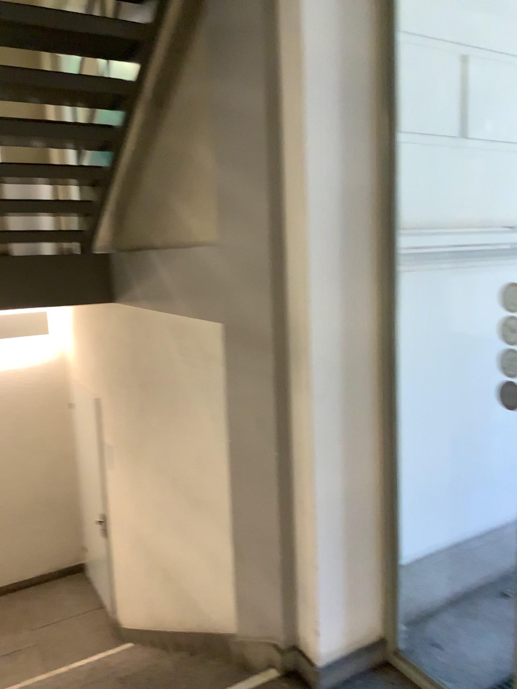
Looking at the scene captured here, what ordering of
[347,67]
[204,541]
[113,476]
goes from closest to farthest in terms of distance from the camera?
[347,67] < [204,541] < [113,476]

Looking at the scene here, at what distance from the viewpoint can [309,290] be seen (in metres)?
2.22

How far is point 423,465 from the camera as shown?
2672mm

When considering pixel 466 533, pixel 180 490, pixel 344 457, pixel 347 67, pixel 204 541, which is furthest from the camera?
pixel 180 490

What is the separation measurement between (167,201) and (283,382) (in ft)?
4.11

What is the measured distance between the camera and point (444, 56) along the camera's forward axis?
2.48 m

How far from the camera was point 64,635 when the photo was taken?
4.67 meters

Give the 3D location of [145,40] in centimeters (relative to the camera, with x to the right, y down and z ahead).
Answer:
(-52, -139, 268)

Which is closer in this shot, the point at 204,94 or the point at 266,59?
the point at 266,59

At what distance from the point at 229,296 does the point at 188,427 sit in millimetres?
1017

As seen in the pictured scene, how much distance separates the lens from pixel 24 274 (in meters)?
3.86

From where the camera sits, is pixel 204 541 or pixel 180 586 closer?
pixel 204 541

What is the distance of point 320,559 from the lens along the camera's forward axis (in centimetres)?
237

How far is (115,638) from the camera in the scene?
4.29 meters

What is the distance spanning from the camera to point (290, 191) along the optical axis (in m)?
2.18

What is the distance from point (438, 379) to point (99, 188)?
2.30 meters

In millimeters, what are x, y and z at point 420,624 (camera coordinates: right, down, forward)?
(769, 1359, 2705)

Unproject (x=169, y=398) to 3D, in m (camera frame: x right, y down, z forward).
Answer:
(-0.52, 0.36, 3.38)

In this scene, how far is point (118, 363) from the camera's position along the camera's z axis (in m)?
4.04

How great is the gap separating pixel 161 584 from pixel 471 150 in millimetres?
3292

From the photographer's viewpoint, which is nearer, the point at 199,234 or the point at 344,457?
the point at 344,457

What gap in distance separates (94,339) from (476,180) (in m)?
3.04

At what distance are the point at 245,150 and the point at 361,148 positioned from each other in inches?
19.5
